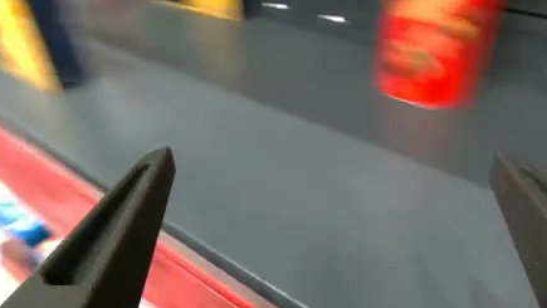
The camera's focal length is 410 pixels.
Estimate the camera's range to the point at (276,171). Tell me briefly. About 28.0 cm from the camera.
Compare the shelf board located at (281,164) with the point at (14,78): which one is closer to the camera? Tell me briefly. Looks like the shelf board located at (281,164).
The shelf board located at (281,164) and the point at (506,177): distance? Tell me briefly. Roughly 18.5 cm in a straight line.
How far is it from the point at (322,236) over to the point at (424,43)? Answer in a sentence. I'd say 18.8 cm.
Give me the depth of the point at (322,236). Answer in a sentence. The point at (322,236) sits about 23.3 cm away.
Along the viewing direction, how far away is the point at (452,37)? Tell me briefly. Roughly 31.8 cm.
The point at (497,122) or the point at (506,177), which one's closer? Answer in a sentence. The point at (506,177) is closer.
